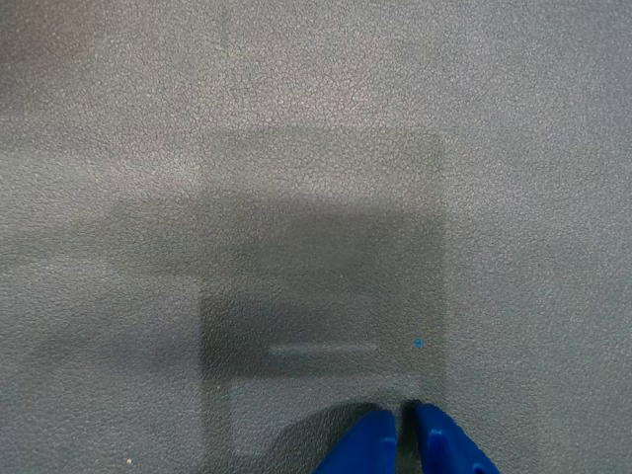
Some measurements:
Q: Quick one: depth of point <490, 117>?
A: About 7.9 cm
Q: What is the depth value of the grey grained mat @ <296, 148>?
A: About 7.6 cm
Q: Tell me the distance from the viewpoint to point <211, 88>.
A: About 7.5 cm
